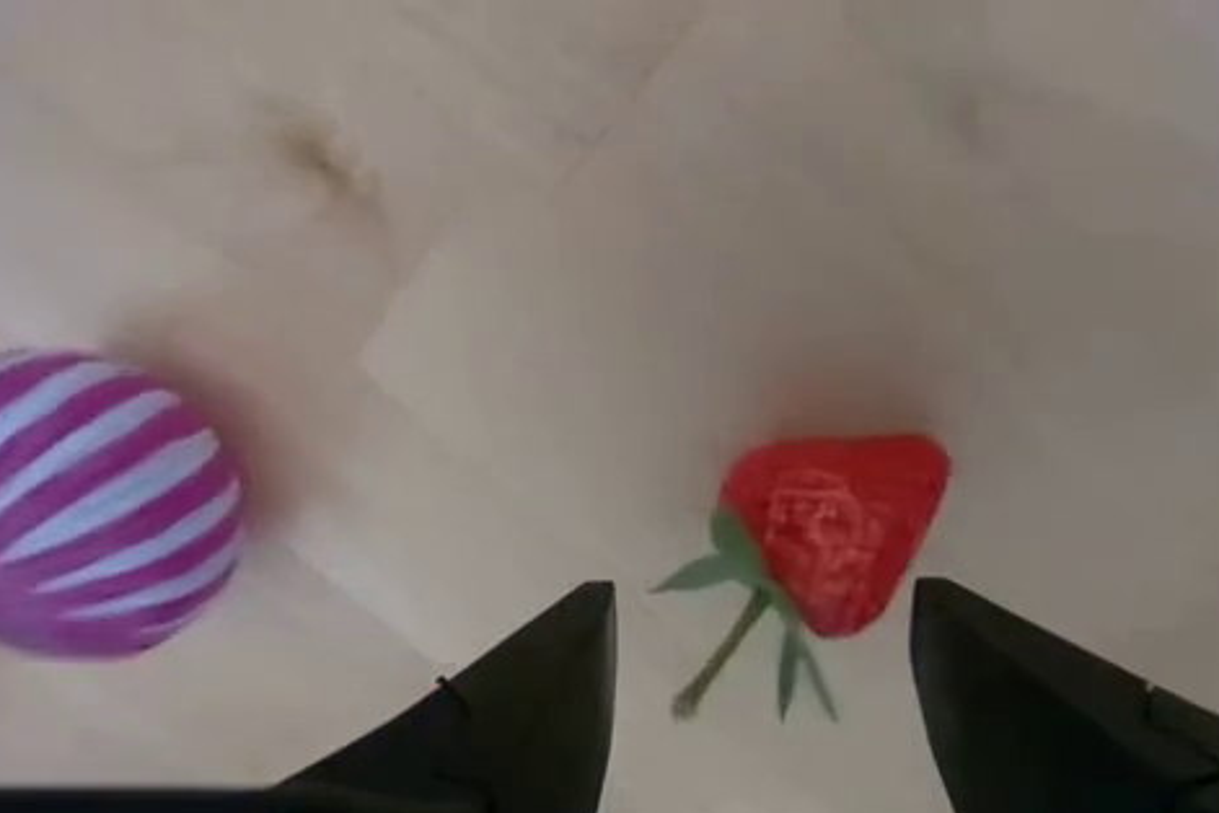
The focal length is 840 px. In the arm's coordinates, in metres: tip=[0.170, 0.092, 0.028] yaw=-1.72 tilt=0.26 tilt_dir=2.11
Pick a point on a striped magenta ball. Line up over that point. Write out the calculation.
Striped magenta ball: pixel (63, 537)
Where the gripper would land: (769, 571)
Error right in the picture ≈ -0.108 m
Error up in the picture ≈ -0.003 m
Picture right, in the arm's axes = (cos(yaw), sin(yaw)) = (cos(-1.72), sin(-1.72)) = (-0.149, -0.989)
Picture up, in the arm's axes = (-sin(yaw), cos(yaw)) = (0.989, -0.149)
Move = error right × picture right + error up × picture up = -0.108 × (-0.149, -0.989) + (-0.003) × (0.989, -0.149) = (0.013, 0.107) m
Goal = tip + move = (0.170, 0.092) + (0.013, 0.107) = (0.183, 0.199) m
Length of the move = √(0.013² + 0.107²) = 0.108 m
Lined up before moving (within 0.02 m)? 0.108 ≥ 0.02, so no
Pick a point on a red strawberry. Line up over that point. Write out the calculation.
Red strawberry: pixel (837, 529)
Where the gripper would land: (769, 571)
Error right in the picture ≈ 0.009 m
Error up in the picture ≈ 0.005 m
Picture right, in the arm's axes = (cos(yaw), sin(yaw)) = (cos(-1.72), sin(-1.72)) = (-0.149, -0.989)
Picture up, in the arm's axes = (-sin(yaw), cos(yaw)) = (0.989, -0.149)
Move = error right × picture right + error up × picture up = 0.009 × (-0.149, -0.989) + 0.005 × (0.989, -0.149) = (0.004, -0.010) m
Goal = tip + move = (0.170, 0.092) + (0.004, -0.010) = (0.174, 0.082) m
Length of the move = √(0.004² + (-0.010)²) = 0.011 m
Lined up before moving (within 0.02 m)? 0.011 < 0.02, so yes
